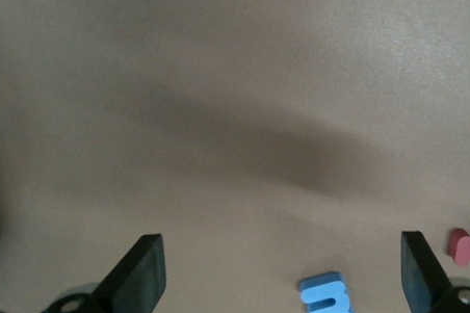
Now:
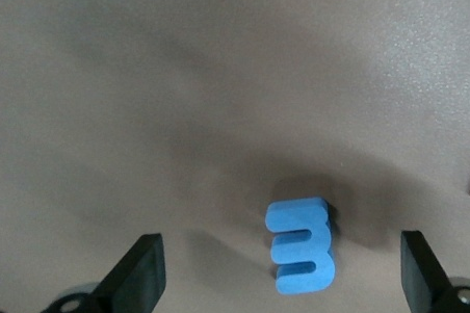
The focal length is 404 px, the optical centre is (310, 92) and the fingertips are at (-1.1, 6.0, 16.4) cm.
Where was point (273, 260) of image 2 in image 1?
out of view
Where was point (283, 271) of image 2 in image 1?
out of view
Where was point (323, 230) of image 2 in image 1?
[343, 296]
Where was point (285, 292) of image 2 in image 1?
out of view
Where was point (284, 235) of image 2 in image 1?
[316, 304]
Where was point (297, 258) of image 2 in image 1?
out of view
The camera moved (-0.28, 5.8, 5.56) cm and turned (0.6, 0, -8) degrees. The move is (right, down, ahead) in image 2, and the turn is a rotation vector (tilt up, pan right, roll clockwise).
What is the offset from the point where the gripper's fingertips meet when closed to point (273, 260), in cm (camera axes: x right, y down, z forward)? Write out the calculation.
In image 1: out of view, so can't triangulate
Estimated depth: about 15.4 cm
Right of the camera = (x - centre x) * depth / focal length = (273 - 310) * 15.4 / 404 = -1.4 cm
Down from the camera = (y - centre y) * depth / focal length = (260 - 92) * 15.4 / 404 = 6.4 cm
Offset = (right, down, depth) - fingertips = (-1.4, 6.4, 15.4) - (-1.1, 6.0, 16.4) = (-0.3, 0.4, -1.0) cm
Between the fingers? yes
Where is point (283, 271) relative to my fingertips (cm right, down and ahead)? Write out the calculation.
In image 1: out of view, so can't triangulate
Estimated depth: about 15.7 cm
Right of the camera = (x - centre x) * depth / focal length = (283 - 310) * 15.7 / 404 = -1.0 cm
Down from the camera = (y - centre y) * depth / focal length = (271 - 92) * 15.7 / 404 = 7.0 cm
Offset = (right, down, depth) - fingertips = (-1.0, 7.0, 15.7) - (-1.1, 6.0, 16.4) = (0.1, 1.0, -0.7) cm
Between the fingers? yes
